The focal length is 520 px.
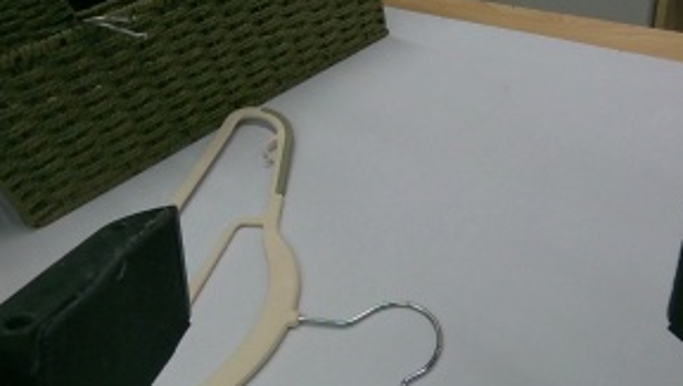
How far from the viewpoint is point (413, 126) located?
15.62 inches

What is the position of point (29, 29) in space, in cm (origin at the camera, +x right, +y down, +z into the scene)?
(-32.4, -17.1, 56.1)

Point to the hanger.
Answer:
(276, 256)

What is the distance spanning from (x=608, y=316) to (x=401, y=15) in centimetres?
43.7

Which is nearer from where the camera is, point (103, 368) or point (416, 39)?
point (103, 368)

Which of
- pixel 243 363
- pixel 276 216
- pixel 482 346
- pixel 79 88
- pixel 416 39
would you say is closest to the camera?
pixel 482 346

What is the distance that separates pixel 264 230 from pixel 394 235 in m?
0.087

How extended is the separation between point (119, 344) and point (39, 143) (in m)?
0.360

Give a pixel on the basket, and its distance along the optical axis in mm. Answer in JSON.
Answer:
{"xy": [152, 15], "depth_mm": 395}

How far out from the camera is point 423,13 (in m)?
0.605

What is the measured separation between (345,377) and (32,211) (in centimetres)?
28.2

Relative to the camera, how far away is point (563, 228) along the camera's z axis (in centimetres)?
28.3

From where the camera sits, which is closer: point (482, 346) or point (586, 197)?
point (482, 346)

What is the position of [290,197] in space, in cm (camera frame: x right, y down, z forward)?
(-3.4, 0.3, 36.2)

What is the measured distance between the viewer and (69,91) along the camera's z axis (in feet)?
1.239

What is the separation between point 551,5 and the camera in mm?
1510

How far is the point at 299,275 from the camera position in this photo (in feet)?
0.992

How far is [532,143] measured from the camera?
0.348 meters

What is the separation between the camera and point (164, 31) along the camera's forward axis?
0.403 metres
